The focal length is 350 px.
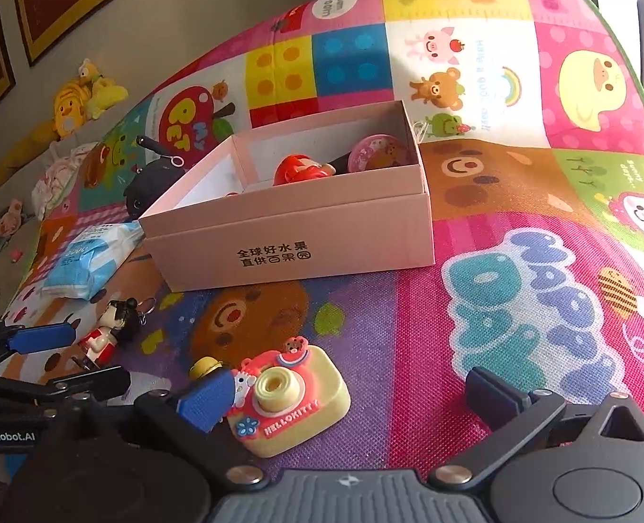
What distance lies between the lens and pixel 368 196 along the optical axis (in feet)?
0.647

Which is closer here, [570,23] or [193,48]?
[570,23]

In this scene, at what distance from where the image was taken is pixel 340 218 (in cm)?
20.6

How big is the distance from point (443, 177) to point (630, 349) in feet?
0.744

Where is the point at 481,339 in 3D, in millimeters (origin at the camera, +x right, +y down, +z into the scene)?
(79, 38, 161)

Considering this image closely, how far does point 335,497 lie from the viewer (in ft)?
0.157

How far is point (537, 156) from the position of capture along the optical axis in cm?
36.0

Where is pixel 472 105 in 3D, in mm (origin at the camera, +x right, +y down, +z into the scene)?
(191, -208, 399)

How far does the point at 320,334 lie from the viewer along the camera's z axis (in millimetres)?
196

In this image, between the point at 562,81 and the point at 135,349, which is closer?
the point at 135,349

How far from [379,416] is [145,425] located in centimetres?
10.5

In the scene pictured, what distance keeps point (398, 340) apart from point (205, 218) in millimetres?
142

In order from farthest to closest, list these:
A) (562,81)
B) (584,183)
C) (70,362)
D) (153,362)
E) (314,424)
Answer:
1. (562,81)
2. (584,183)
3. (70,362)
4. (153,362)
5. (314,424)

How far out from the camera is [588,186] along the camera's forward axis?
31.2 cm

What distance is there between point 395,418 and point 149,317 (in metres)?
0.203

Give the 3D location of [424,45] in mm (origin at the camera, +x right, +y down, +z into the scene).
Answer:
(126, -283, 382)

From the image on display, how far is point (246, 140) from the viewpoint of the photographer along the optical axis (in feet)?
1.266

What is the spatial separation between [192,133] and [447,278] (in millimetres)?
453

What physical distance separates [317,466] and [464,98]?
1.453ft

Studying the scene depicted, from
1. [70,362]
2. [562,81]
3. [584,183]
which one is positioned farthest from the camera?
[562,81]

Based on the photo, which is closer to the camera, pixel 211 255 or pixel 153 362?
pixel 153 362

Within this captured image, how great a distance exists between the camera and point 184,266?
24.8cm

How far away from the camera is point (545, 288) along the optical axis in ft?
0.568
